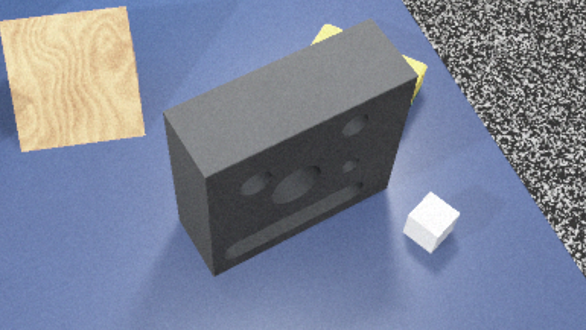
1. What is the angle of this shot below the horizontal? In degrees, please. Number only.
58
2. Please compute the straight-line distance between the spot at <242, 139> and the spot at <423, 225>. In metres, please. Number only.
0.178
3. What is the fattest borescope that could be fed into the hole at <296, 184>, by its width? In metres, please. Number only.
0.040
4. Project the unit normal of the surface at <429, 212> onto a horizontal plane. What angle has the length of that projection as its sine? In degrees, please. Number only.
0
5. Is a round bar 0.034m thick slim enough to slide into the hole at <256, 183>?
No
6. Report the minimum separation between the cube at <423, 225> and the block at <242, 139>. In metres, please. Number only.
0.034
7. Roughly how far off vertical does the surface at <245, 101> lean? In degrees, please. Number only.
90
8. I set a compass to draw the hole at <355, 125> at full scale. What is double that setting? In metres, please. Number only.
0.020
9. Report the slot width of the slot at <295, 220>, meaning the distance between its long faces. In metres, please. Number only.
0.024
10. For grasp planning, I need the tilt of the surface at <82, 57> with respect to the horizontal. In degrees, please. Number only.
39
